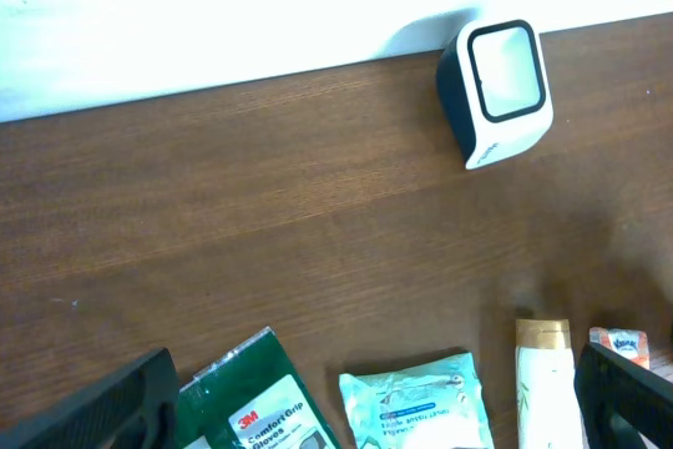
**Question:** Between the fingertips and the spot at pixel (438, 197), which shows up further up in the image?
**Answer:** the spot at pixel (438, 197)

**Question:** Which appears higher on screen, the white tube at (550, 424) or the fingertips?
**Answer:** the fingertips

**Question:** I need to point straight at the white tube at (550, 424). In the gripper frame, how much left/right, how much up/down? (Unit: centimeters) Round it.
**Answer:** right by 15 cm / down by 24 cm

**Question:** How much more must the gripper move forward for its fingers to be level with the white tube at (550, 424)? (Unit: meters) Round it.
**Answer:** 0.17 m

